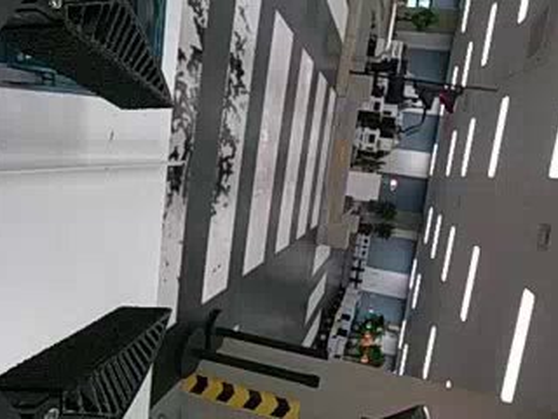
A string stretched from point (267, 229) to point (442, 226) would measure 7.20 meters.
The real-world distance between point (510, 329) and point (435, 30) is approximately 12.26 meters.
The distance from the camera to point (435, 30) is 13.03 meters.
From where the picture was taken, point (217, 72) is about 2.33 meters away.
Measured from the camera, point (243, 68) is 2.66 meters away.
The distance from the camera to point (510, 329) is 4.02 meters.
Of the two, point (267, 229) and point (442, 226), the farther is point (442, 226).
